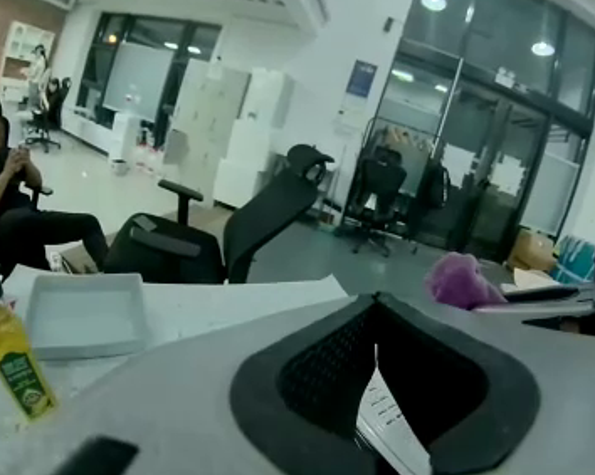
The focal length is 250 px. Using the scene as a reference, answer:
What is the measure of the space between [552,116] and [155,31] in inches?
265.15

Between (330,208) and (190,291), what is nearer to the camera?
(190,291)

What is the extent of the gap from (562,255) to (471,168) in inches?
65.97

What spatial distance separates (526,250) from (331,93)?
340.0 centimetres

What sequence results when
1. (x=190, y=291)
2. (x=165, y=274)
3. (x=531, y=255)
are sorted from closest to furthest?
(x=190, y=291)
(x=165, y=274)
(x=531, y=255)

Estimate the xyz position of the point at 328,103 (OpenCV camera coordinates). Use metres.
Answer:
(0.325, -1.633, 2.817)

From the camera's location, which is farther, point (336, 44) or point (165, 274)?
point (336, 44)

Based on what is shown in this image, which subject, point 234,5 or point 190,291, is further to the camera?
point 234,5

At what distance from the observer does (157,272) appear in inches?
38.72

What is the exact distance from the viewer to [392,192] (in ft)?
7.99

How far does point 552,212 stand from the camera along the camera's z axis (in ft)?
8.97

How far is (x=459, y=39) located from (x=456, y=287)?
3936 mm

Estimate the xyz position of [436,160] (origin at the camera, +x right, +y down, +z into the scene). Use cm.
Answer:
(179.8, -96.9, 288.0)

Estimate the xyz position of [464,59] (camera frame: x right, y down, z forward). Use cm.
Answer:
(215.5, -233.0, 232.5)

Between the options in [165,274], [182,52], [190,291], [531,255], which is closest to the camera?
[190,291]

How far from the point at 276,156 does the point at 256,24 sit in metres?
1.87

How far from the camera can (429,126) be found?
275.6cm

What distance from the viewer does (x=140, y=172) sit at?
3.63 m

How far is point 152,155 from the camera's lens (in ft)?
11.81

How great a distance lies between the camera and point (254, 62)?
288.2 cm

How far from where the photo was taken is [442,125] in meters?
2.70

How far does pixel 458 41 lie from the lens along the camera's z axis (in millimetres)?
2284

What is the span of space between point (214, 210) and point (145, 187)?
106.5cm
